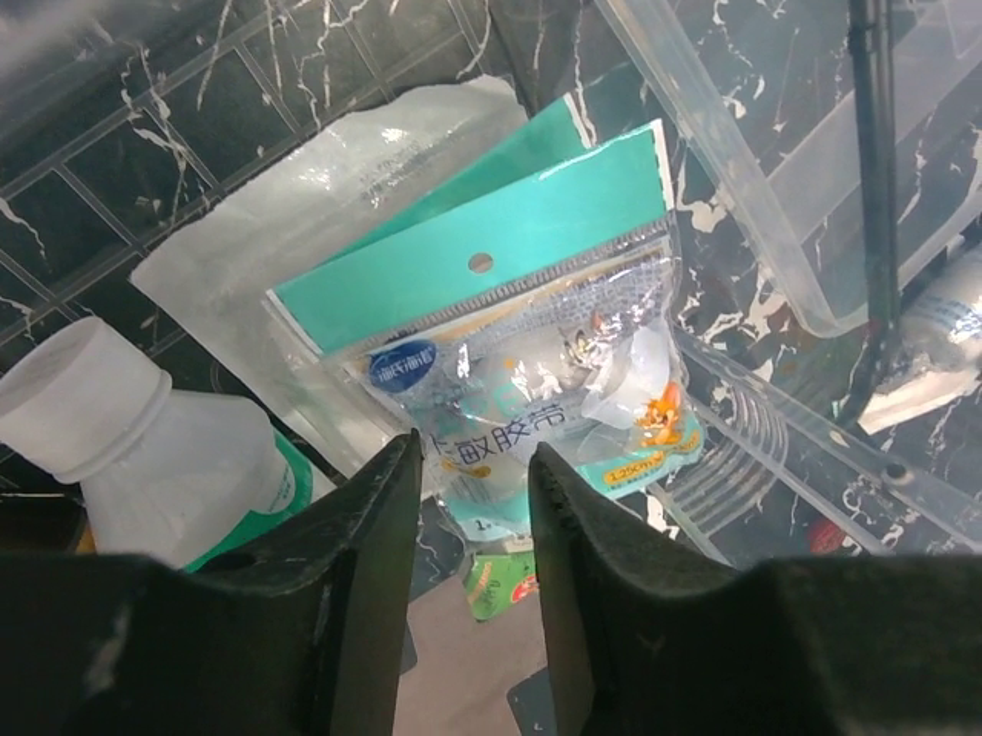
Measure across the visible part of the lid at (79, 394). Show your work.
True size ≈ 2.7 cm
Edges: (28, 457), (125, 341)
Size in pixels = √((125 - 28)² + (457 - 341)²) = 151 px
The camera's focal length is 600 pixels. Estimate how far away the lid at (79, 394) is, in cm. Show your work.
Distance = focal length · true size / size in pixels = 600 · 2.7 / 151 = 10.7 cm
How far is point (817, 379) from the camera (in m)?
0.254
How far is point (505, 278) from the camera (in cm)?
12.0
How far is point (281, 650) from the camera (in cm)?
5.5
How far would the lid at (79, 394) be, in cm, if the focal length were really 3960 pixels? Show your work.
Distance = focal length · true size / size in pixels = 3960 · 2.7 / 151 = 70.8 cm
